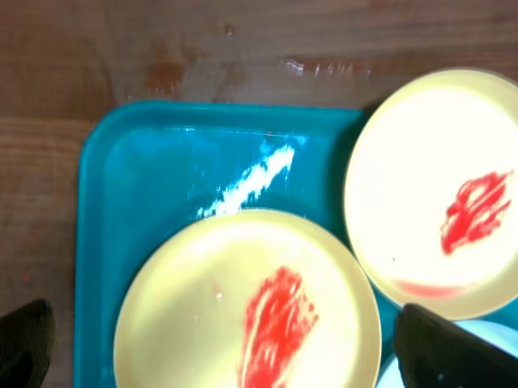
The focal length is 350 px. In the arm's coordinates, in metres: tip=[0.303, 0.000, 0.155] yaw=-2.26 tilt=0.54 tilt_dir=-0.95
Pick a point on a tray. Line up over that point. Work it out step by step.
Tray: pixel (149, 162)
Going straight down, the gripper lands at: (190, 257)
Error right in the picture: about -0.030 m
Error up in the picture: about 0.068 m
Picture right, in the arm's axes = (cos(yaw), sin(yaw)) = (cos(-2.26), sin(-2.26)) = (-0.636, -0.772)
Picture up, in the arm's axes = (-sin(yaw), cos(yaw)) = (0.772, -0.636)
Move = error right * picture right + error up * picture up = -0.030 * (-0.636, -0.772) + 0.068 * (0.772, -0.636) = (0.072, -0.020) m
Target = tip + move = (0.303, 0.000) + (0.072, -0.020) = (0.375, -0.020) m
Distance to move = sqrt(0.072^2 + (-0.020)^2) = 0.075 m
Lined up to begin with (within 0.02 m)? 0.075 >= 0.02, so no
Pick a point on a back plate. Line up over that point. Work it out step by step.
Back plate: pixel (419, 171)
Going straight down, the gripper lands at: (190, 257)
Error right in the picture: about 0.176 m
Error up in the picture: about 0.065 m
Picture right, in the arm's axes = (cos(yaw), sin(yaw)) = (cos(-2.26), sin(-2.26)) = (-0.636, -0.772)
Picture up, in the arm's axes = (-sin(yaw), cos(yaw)) = (0.772, -0.636)
Move = error right * picture right + error up * picture up = 0.176 * (-0.636, -0.772) + 0.065 * (0.772, -0.636) = (-0.062, -0.177) m
Target = tip + move = (0.303, 0.000) + (-0.062, -0.177) = (0.241, -0.177) m
Distance to move = sqrt((-0.062)^2 + (-0.177)^2) = 0.188 m
Lined up to begin with (within 0.02 m)? 0.188 >= 0.02, so no
